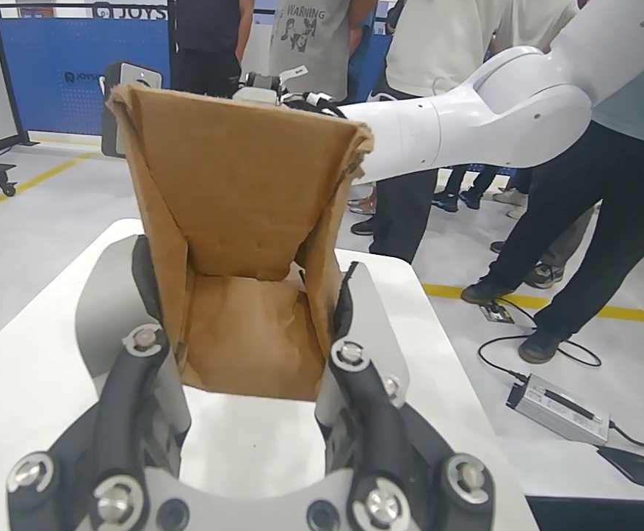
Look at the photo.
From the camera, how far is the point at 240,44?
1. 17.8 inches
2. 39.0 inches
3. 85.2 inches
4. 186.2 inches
3.
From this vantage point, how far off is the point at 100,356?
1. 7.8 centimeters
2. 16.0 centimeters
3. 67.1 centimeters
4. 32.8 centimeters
1.
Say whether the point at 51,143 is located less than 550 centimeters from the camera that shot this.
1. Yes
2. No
1.
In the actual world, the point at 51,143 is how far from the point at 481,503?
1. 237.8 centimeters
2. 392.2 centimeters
2.
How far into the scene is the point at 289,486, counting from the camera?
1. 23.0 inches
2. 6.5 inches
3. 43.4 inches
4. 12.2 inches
4.
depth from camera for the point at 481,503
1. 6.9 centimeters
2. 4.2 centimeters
1.
